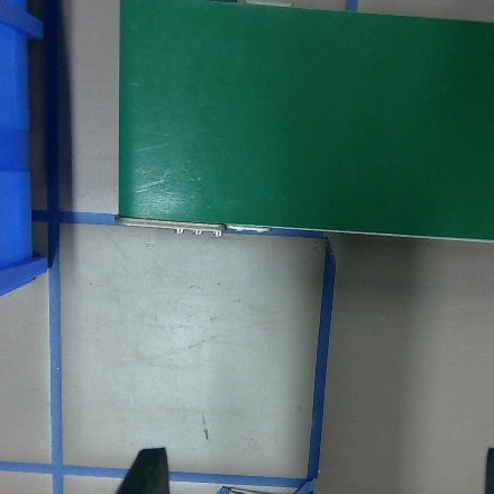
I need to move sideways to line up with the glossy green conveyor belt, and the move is 26 mm to the left.
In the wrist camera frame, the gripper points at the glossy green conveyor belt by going up.
